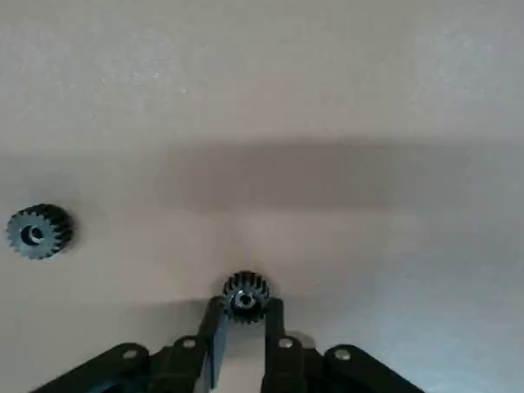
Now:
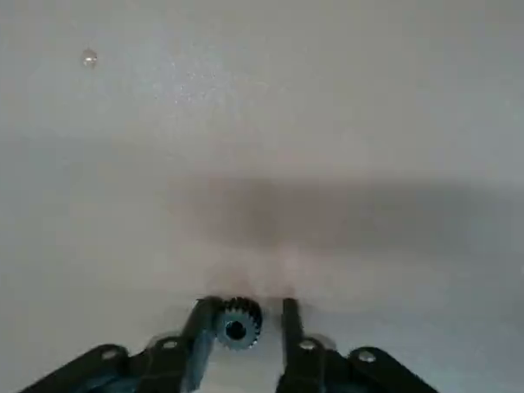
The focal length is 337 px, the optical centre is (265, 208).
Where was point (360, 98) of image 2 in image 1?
out of view
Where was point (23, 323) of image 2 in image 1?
out of view
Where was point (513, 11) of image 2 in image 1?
out of view
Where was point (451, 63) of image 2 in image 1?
out of view
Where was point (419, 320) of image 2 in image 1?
[227, 202]
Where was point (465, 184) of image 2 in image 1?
[237, 39]
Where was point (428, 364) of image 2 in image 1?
[248, 248]
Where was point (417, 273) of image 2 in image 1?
[211, 149]
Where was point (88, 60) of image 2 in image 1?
out of view
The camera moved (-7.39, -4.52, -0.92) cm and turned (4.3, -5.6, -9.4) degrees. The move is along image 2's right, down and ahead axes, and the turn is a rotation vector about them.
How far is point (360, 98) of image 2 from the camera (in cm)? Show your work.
In image 1: out of view, so can't triangulate
Depth ≈ 14.1 cm
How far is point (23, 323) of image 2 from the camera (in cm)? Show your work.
In image 1: out of view, so can't triangulate
Depth ≈ 17.3 cm
